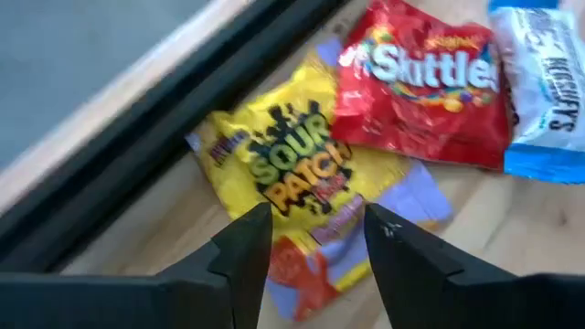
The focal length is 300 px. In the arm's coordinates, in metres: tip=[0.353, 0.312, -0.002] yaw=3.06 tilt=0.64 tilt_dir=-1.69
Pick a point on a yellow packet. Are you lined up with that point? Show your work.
Yellow packet: pixel (319, 215)
Spot straight below the gripper: (321, 218)
Error right in the image: about -0.001 m
Error up in the image: about 0.001 m
Image right, in the arm's axes = (cos(yaw), sin(yaw)) = (cos(3.06), sin(3.06)) = (-0.997, 0.082)
Image up, in the arm's axes = (-sin(yaw), cos(yaw)) = (-0.082, -0.997)
Move = error right * image right + error up * image up = -0.001 * (-0.997, 0.082) + 0.001 * (-0.082, -0.997) = (0.001, -0.001) m
New position = tip + move = (0.353, 0.312) + (0.001, -0.001) = (0.354, 0.311) m
Length of the move = sqrt(0.001^2 + (-0.001)^2) = 0.001 m
Lined up (within 0.02 m)? 0.001 < 0.02, so yes
